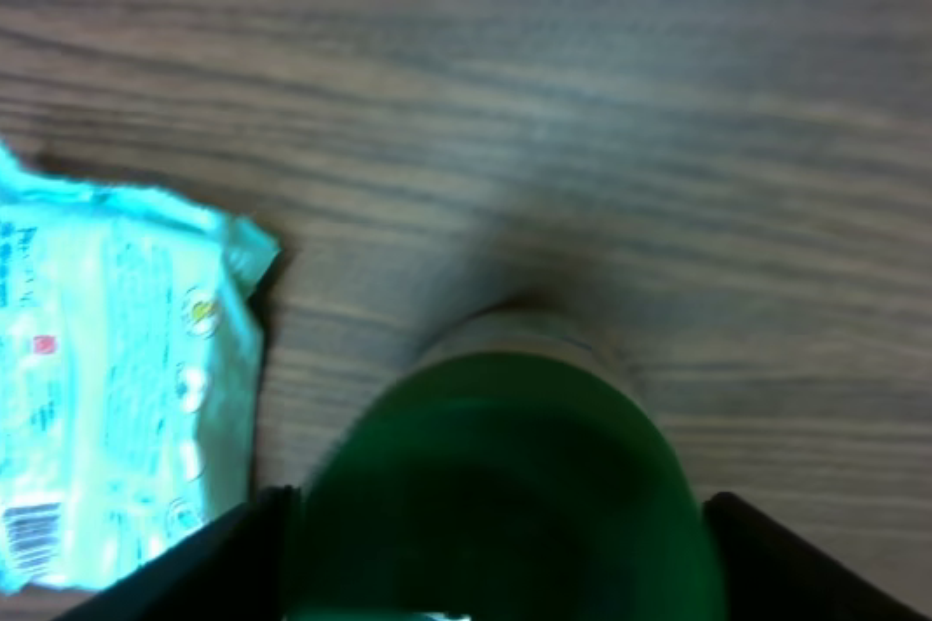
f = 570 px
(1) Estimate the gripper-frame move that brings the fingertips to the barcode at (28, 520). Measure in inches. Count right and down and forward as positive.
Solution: (-5.1, 1.7, 1.6)
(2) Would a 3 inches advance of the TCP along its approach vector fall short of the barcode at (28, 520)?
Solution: No
